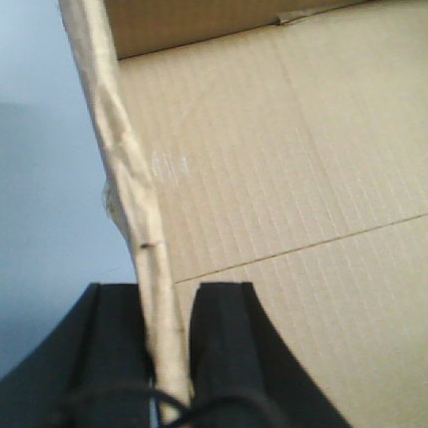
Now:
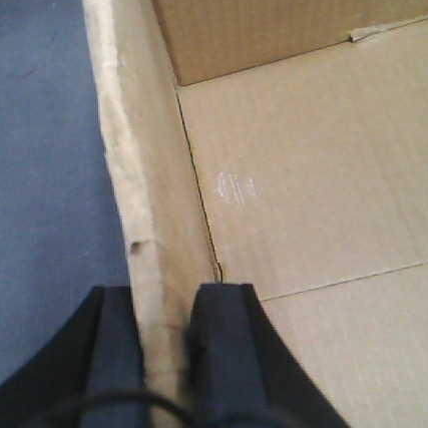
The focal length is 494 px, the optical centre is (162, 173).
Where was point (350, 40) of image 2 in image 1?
[278, 22]
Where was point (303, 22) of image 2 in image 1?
[236, 3]
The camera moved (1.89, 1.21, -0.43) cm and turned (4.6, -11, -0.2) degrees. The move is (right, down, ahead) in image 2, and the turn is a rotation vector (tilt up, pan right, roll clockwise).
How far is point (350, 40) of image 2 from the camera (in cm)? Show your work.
Match in image 1: (278, 22)
Lens distortion: small
Corrected for the turn = (278, 22) rotated by (-4.6, 11, 0.2) degrees = (381, 57)
Parallax in x = 381 - 350 = 31 px
Pixels from centre = 381 - 162 = 219 px
Depth = (focal length * move right - pixels from centre * move ahead) / parallax = (494 * 1.89 - 219 * (-0.43)) / 31 = (933.66 - (-94.17)) / 31 = 1027.83 / 31 = 33.2 cm
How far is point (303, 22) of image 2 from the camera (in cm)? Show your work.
Match in image 1: (236, 3)
Lens distortion: small
Corrected for the turn = (236, 3) rotated by (-4.6, 11, 0.2) degrees = (335, 40)
Parallax in x = 335 - 303 = 32 px
Pixels from centre = 335 - 162 = 173 px
Depth = (focal length * move right - pixels from centre * move ahead) / parallax = (494 * 1.89 - 173 * (-0.43)) / 32 = (933.66 - (-74.39)) / 32 = 1008.05 / 32 = 31.5 cm
